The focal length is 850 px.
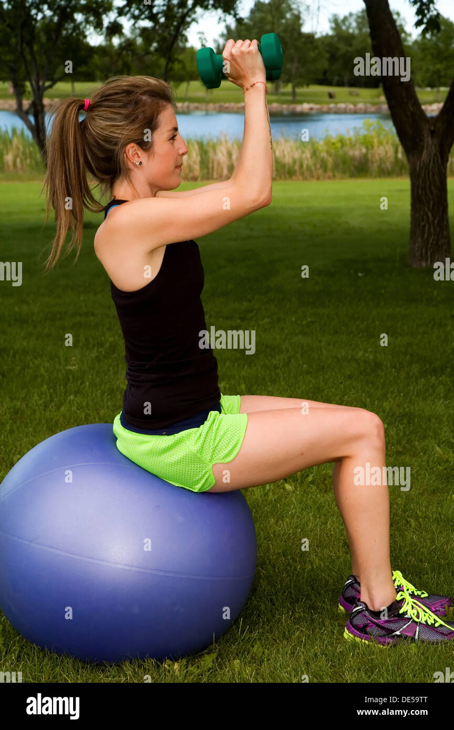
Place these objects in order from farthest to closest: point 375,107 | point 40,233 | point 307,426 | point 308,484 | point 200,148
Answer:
point 375,107 → point 200,148 → point 40,233 → point 308,484 → point 307,426

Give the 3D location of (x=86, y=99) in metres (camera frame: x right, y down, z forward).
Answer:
(-0.55, -1.05, 3.37)

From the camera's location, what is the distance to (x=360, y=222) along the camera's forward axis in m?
16.1

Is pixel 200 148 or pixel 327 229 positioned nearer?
pixel 327 229

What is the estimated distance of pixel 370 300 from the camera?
9680 millimetres

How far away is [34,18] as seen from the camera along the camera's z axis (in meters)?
15.5

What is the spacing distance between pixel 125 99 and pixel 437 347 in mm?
5202

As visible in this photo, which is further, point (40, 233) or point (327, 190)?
point (327, 190)

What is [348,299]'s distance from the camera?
32.1 ft

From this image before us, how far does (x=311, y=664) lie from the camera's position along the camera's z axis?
330cm

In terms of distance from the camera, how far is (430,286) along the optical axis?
1016 centimetres

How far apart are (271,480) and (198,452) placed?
32cm

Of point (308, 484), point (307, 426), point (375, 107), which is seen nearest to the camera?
point (307, 426)

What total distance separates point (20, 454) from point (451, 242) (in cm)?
796

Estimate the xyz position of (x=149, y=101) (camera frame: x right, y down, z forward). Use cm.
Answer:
(-30, -101, 326)

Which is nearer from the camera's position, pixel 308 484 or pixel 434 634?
pixel 434 634

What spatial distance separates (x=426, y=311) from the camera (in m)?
9.09

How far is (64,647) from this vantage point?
3.26m

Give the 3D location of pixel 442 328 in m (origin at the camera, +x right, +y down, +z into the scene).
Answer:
(2.12, -0.36, 8.42)

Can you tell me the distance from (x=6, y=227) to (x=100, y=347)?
28.0 ft

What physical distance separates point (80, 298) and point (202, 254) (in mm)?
3145

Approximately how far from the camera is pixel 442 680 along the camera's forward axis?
318 cm

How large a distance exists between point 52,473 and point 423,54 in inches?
1856
